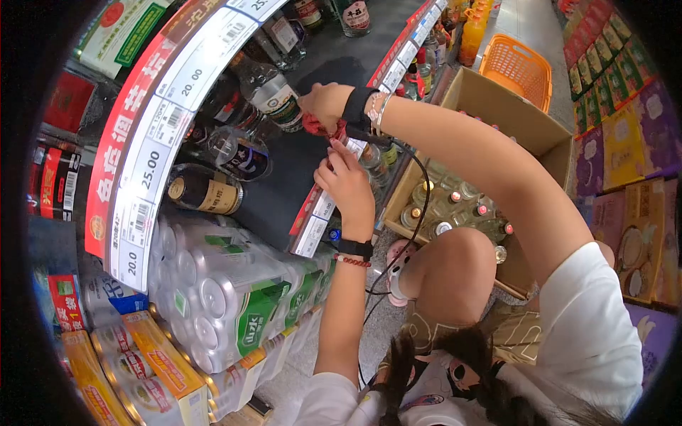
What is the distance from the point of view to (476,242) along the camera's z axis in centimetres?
31.2

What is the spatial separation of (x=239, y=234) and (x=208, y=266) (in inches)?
6.21

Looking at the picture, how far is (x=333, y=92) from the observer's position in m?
0.25

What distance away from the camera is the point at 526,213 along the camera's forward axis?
0.15m

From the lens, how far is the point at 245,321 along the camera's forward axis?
254 mm

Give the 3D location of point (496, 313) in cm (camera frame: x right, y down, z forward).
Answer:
(37.2, 25.9, 47.5)

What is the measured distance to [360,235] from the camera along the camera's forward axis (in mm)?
354

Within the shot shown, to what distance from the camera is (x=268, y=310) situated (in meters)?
0.31

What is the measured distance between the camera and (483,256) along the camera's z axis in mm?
303

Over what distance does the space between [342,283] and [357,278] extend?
0.02 metres

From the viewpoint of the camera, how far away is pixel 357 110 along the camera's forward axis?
0.23m

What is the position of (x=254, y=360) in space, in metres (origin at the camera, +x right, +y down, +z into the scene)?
(-0.213, 0.282, 0.330)

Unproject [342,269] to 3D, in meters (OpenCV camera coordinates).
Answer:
(-0.029, 0.081, 0.348)

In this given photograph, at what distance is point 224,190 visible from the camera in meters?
0.36
